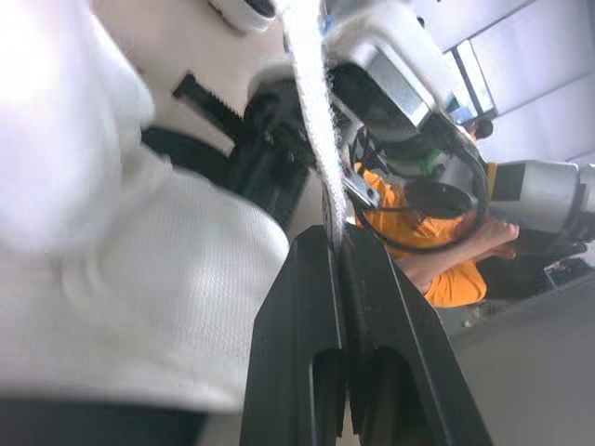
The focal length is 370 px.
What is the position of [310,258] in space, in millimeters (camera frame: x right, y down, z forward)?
(2, 7, 73)

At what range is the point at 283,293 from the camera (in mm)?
69

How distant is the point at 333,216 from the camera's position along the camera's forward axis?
8.5 cm

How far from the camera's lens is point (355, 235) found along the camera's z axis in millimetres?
80

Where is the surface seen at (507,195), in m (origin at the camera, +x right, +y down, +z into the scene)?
(0.187, -0.025, 0.328)

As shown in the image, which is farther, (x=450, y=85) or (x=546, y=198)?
(x=546, y=198)

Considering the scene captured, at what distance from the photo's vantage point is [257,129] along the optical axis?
18.8 cm

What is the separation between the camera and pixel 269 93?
0.585 feet

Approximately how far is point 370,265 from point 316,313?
1.7cm

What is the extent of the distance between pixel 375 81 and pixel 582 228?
292 mm

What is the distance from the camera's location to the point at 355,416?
67mm

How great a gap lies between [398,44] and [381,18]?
0.034 feet

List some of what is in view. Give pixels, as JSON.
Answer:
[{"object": "raised white strap", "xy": [321, 137]}]

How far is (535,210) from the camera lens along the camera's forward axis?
32.3 cm

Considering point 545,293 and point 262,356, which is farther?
point 545,293

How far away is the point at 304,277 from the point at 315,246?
0.010 meters

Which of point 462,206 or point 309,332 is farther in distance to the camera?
point 462,206

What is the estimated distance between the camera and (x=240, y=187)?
0.175 meters
